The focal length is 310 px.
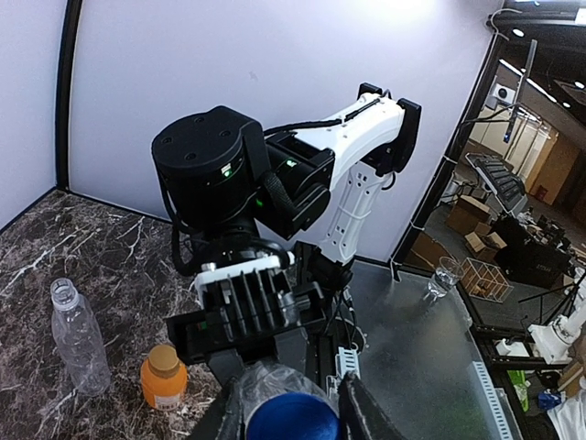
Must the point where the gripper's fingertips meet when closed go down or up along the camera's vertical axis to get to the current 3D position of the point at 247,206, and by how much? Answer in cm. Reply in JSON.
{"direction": "up", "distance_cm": 6.4}

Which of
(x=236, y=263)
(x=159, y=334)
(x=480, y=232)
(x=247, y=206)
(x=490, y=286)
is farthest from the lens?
(x=480, y=232)

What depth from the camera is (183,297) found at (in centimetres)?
58.0

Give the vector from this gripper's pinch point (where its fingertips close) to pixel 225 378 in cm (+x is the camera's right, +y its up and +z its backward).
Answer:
(-3.7, -3.7, -7.2)

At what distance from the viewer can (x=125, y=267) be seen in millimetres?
592

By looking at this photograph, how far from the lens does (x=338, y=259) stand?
1.831 ft

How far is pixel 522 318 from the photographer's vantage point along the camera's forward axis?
226.5cm

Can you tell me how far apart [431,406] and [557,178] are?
16.217ft

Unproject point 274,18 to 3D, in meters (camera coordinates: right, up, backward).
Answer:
(-0.024, 0.433, -0.578)

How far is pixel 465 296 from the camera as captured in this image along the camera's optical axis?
856 mm

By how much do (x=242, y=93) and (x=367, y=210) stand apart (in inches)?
15.40

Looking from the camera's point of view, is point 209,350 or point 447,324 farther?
point 447,324

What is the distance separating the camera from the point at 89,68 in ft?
2.065

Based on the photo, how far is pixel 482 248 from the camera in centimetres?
289.1

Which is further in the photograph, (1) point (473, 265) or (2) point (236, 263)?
(1) point (473, 265)

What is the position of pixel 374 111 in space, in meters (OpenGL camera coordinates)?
(0.111, 0.136, -0.363)

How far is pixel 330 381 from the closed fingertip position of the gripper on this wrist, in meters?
0.475

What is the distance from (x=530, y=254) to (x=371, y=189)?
3364 millimetres

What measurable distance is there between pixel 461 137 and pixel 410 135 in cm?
37.8

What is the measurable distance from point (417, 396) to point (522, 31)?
30.92 inches

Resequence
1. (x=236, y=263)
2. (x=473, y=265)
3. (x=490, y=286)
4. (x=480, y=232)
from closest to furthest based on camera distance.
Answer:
1. (x=236, y=263)
2. (x=490, y=286)
3. (x=473, y=265)
4. (x=480, y=232)

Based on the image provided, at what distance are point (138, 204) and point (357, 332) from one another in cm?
66.2

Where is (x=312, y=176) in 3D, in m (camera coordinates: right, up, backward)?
(0.023, 0.038, -0.265)

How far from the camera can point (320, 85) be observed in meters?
0.650

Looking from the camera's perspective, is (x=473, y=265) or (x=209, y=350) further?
(x=473, y=265)

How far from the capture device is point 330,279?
58.2 centimetres

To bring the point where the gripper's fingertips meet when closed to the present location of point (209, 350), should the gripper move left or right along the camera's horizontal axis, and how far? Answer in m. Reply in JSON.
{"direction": "left", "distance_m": 0.047}
